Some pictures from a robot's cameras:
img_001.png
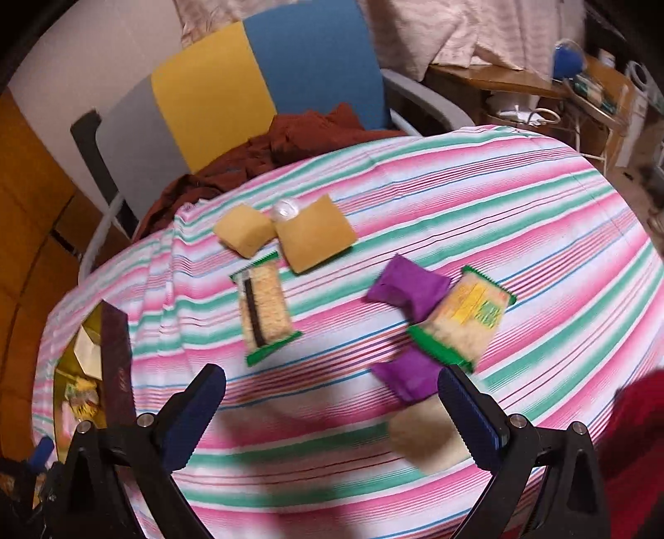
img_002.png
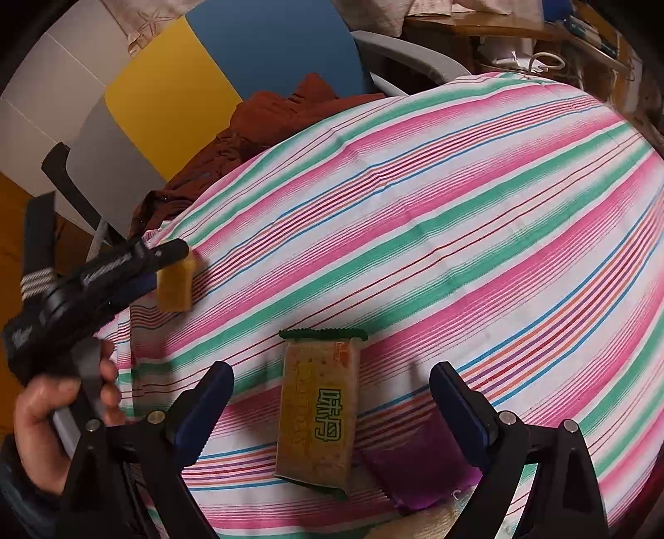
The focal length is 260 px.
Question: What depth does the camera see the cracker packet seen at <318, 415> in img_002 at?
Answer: about 5.4 in

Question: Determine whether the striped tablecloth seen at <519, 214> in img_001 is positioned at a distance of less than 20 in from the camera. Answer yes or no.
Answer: yes

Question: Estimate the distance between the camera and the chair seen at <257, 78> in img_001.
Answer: about 22.7 in

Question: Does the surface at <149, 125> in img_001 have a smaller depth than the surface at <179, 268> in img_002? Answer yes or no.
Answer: no

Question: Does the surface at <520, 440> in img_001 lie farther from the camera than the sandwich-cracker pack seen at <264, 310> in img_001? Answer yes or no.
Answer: no

